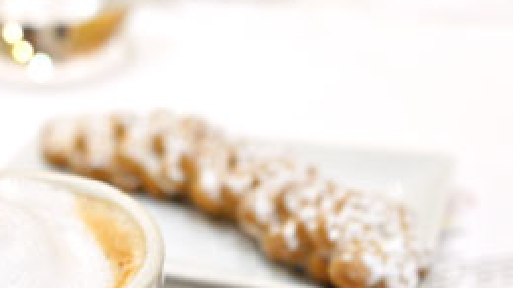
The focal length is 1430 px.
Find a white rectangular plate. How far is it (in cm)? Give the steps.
Pixel: (265, 277)
Endpoints: (16, 162), (446, 198)
Apparent size = √((446 - 16)² + (198 - 162)²) = 432 px
True size ≈ 17.1 cm
Depth = focal length · true size / apparent size = 1430 · 17.1 / 432 = 56.6 cm
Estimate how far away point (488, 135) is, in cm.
67.1
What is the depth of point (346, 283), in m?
0.504
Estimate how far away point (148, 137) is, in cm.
59.7
